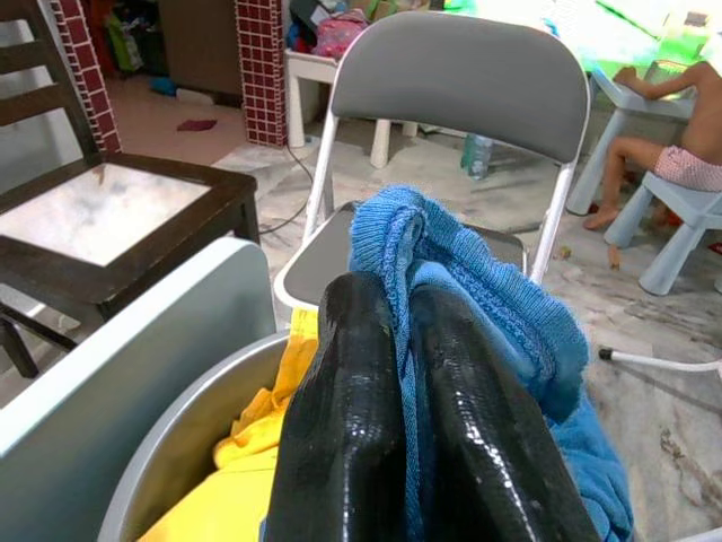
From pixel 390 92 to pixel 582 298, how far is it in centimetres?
93.4

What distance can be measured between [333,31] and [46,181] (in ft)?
3.969

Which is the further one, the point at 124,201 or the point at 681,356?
the point at 681,356

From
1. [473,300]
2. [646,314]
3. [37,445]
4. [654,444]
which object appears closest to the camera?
[473,300]

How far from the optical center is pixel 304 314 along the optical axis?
0.410m

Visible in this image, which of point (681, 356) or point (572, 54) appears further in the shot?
point (681, 356)

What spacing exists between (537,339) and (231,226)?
849 mm

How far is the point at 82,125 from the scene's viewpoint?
0.965m

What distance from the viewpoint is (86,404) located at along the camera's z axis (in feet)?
0.982

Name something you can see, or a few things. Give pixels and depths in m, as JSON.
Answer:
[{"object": "pale blue panel", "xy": [125, 373], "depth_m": 0.324}]

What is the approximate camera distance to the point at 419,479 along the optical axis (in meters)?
0.069

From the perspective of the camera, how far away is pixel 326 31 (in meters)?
1.727

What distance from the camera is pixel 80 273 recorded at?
696 millimetres

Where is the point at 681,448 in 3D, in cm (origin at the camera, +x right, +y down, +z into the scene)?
(71.2, 39.9, 102.0)

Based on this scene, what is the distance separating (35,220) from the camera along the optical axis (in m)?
0.801

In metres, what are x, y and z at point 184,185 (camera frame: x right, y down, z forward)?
(-0.358, -0.169, 0.912)

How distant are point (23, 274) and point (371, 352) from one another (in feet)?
2.645

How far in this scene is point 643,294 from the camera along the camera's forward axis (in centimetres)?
142.3
